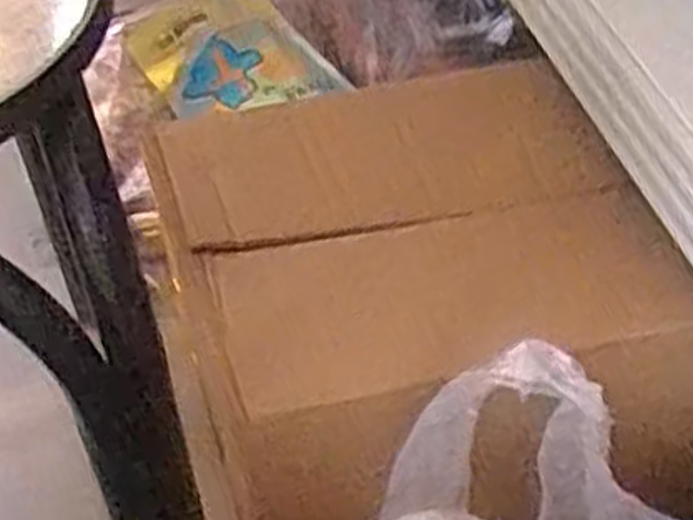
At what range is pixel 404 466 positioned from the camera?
0.41 metres

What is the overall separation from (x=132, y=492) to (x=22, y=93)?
0.19 metres

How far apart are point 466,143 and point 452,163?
0.93 inches

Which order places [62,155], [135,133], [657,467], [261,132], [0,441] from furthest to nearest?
1. [135,133]
2. [0,441]
3. [261,132]
4. [657,467]
5. [62,155]

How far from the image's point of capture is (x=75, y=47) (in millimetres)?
465

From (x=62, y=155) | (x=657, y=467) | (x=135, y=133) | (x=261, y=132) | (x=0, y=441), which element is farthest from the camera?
(x=135, y=133)

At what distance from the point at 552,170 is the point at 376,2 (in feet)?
1.01

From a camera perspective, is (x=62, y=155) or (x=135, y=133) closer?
(x=62, y=155)

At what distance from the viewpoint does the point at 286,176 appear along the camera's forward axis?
702mm

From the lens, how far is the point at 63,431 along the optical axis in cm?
83.1

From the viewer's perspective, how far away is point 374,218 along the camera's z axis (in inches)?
26.12

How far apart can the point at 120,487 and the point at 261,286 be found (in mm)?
180

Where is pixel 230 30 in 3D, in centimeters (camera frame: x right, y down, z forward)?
(-10.3, -20.3, 97.1)

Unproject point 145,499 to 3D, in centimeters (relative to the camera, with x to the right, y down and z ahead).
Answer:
(-9.7, 11.5, 51.6)

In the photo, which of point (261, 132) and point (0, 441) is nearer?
point (261, 132)

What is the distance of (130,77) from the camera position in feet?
3.18

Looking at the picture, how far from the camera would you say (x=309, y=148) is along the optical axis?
0.71m

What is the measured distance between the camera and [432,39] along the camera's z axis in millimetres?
835

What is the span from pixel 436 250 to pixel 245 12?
0.40 meters

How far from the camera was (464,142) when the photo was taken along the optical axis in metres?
0.71

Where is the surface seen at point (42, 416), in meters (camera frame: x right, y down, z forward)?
(-0.235, 0.121, 0.832)

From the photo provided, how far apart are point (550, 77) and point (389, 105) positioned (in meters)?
0.11

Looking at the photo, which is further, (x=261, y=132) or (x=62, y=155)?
(x=261, y=132)
